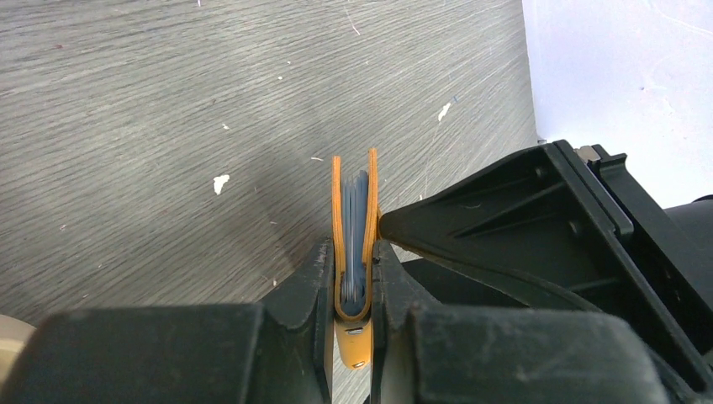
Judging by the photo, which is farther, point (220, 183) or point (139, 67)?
point (220, 183)

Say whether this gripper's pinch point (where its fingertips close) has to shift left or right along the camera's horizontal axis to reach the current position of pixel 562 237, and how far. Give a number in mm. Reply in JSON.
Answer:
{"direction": "right", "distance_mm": 80}

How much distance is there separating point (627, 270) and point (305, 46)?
0.617 ft

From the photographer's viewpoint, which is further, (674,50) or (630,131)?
(630,131)

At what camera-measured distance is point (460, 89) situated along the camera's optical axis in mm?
364

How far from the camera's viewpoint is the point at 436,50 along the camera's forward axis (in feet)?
1.066

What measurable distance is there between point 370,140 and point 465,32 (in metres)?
0.197

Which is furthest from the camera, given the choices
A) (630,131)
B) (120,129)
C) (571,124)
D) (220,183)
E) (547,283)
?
(571,124)

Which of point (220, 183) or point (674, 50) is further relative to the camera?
point (674, 50)

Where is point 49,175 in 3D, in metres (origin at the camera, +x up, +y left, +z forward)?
(0.010, 0.108, 0.126)

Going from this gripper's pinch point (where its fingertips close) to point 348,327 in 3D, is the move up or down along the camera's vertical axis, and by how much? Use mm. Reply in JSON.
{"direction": "down", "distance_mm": 26}

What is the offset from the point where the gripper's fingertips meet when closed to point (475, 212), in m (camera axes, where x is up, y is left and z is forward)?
(0.014, -0.054, 0.007)

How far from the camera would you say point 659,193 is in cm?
54.5

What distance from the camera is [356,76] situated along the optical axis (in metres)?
0.246

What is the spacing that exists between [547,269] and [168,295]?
0.155 metres

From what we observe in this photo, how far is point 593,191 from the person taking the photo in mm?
129

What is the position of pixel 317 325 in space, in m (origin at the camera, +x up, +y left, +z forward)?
(-0.025, 0.008, 0.076)

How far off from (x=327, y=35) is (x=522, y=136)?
38.9 cm

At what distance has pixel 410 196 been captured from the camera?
0.991ft

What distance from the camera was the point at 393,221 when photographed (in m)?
0.169

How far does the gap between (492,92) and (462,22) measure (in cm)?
9.8

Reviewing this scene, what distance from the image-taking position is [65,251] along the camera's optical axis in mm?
130

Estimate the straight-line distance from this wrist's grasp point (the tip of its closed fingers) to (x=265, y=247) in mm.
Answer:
66

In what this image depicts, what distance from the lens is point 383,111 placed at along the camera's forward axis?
0.270m

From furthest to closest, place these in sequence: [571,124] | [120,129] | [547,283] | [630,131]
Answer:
1. [571,124]
2. [630,131]
3. [120,129]
4. [547,283]

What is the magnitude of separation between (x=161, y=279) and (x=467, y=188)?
0.140m

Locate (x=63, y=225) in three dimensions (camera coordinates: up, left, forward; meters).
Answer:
(-0.007, 0.106, 0.129)
